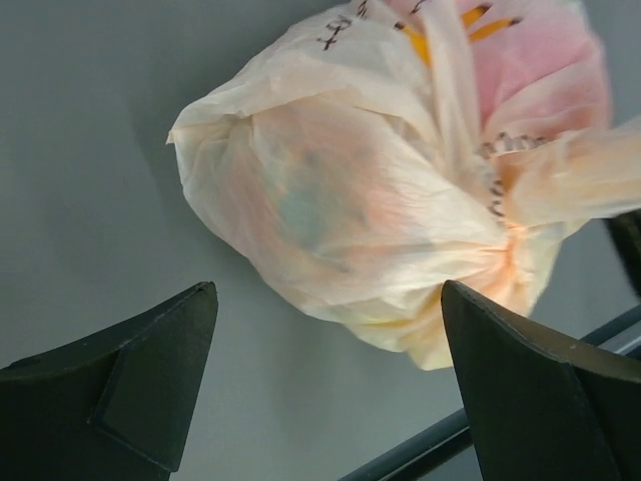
Prompt: Is the point at <255, 87> or the point at <338, 459> the nearer one?
Response: the point at <255, 87>

Prompt: Which is closer to the camera if you compare the point at <277, 25> and the knot near <505, 228>?
Response: the knot near <505, 228>

Prompt: Checking: how far is the point at <382, 45> from my camera right now?
Response: approx. 177 mm

Prompt: Checking: how far is the point at <552, 178> from my camera right now?
Response: approx. 168 mm

